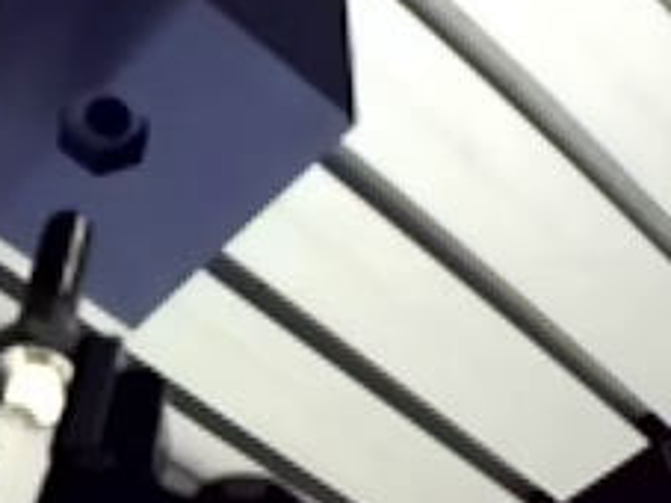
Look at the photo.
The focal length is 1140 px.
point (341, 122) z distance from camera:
23.1 centimetres
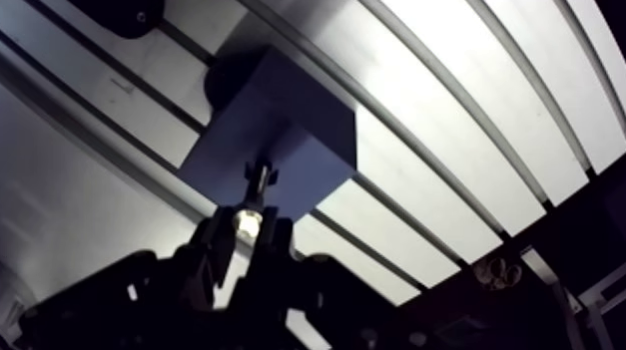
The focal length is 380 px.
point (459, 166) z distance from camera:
27.8 centimetres
